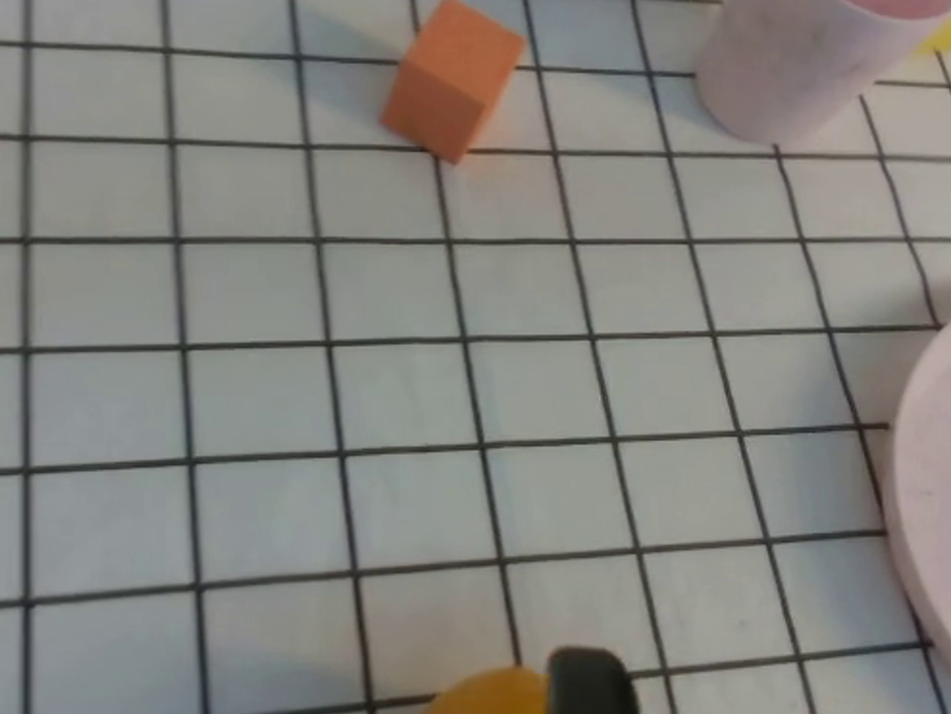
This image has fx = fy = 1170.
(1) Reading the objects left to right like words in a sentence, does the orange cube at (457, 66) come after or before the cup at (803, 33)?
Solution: Before.
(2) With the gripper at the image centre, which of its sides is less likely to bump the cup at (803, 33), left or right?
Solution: Left.
